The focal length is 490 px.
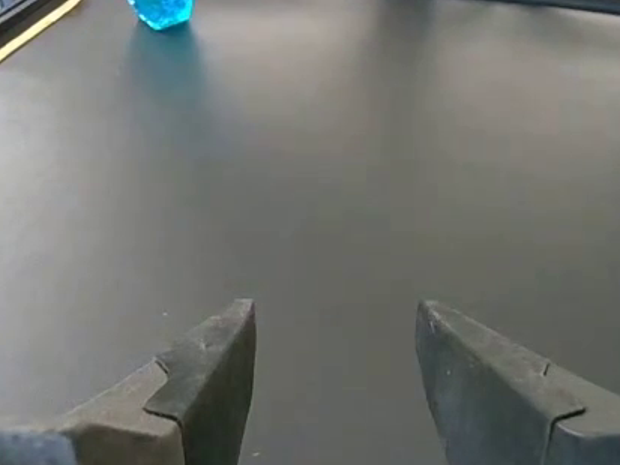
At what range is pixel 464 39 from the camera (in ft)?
1.678

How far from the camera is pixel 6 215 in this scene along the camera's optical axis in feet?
1.064

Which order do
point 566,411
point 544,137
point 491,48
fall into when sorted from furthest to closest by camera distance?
point 491,48 > point 544,137 > point 566,411

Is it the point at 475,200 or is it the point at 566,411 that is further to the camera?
the point at 475,200

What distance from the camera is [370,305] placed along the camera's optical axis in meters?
0.284

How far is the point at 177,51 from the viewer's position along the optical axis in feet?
1.574

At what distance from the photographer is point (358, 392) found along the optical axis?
24.8cm

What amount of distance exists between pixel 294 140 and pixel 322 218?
0.290ft

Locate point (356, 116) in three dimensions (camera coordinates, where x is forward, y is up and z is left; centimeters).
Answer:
(41.4, 9.8, -3.9)

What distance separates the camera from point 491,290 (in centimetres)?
29.5

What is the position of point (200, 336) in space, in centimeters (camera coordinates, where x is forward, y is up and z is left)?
(8.3, -1.8, 1.9)

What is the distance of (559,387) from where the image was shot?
6.8cm

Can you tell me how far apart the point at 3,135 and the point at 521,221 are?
40.0 centimetres

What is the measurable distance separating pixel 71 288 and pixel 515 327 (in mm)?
260

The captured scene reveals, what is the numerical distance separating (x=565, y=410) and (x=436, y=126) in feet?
1.213

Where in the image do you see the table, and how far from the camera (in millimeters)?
(416, 162), 374 millimeters

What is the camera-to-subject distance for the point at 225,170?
0.362 metres

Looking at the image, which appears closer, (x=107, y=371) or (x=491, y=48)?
(x=107, y=371)
